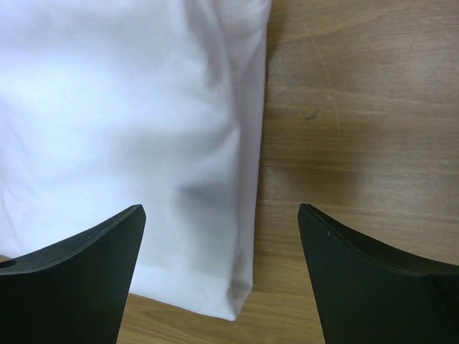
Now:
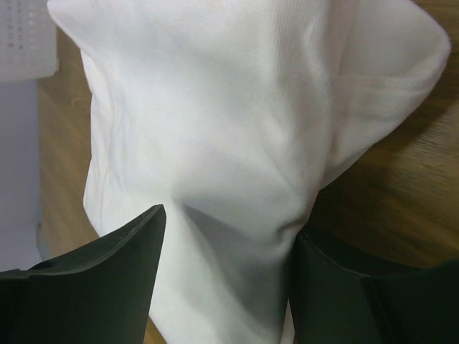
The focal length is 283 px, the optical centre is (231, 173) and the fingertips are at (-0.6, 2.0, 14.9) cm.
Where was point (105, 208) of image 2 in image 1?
[19, 223]
